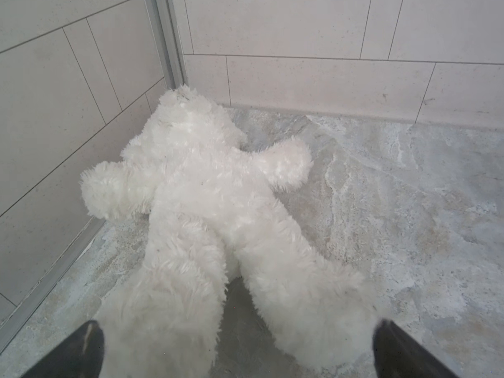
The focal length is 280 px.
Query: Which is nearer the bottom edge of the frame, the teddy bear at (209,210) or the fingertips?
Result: the fingertips
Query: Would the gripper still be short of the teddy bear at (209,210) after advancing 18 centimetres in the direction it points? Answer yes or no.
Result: no
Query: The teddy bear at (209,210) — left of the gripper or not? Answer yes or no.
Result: yes
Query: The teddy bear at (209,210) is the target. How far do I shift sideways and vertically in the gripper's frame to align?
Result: 1.9 centimetres left / 3.7 centimetres down
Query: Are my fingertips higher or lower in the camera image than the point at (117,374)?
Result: higher
